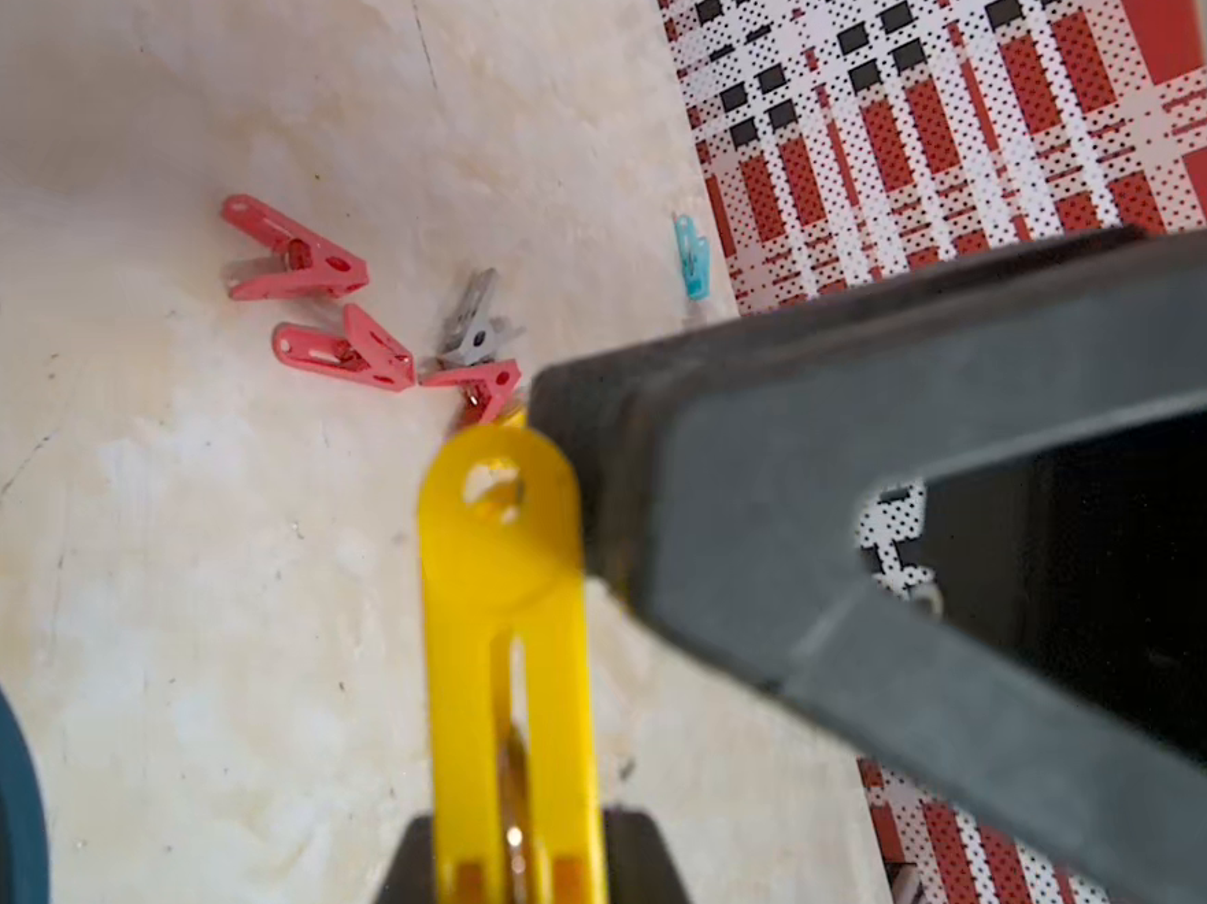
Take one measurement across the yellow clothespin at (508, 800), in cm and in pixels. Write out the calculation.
True size ≈ 1.2 cm
Edge pixels: (434, 805), (595, 796)
Size in the image = √((595 - 434)² + (805 - 796)²) = 161 px
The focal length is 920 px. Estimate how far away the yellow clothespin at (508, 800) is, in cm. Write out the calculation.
Depth = focal length × true size / size in the image = 920 × 1.2 / 161 = 6.9 cm
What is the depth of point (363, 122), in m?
0.361
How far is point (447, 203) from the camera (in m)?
0.394
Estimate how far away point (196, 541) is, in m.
0.245
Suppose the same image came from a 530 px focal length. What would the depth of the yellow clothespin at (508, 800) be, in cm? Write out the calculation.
Depth = focal length × true size / size in the image = 530 × 1.2 / 161 = 4.0 cm
